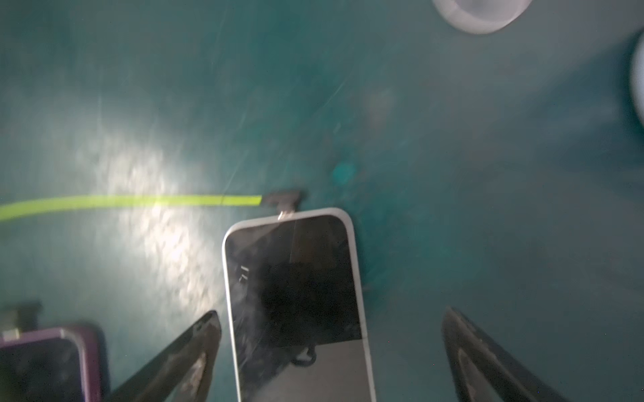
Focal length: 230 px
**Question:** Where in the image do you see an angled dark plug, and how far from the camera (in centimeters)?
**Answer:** (282, 199), 14 cm

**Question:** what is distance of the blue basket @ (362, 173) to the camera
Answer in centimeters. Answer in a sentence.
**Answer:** No blue basket in view, so I can't say.

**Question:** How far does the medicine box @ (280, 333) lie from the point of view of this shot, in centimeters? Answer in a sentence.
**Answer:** There isn't a medicine box in this view.

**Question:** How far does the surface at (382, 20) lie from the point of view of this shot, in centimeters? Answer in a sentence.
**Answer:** In camera coordinates, the surface at (382, 20) has a depth of 16 cm.

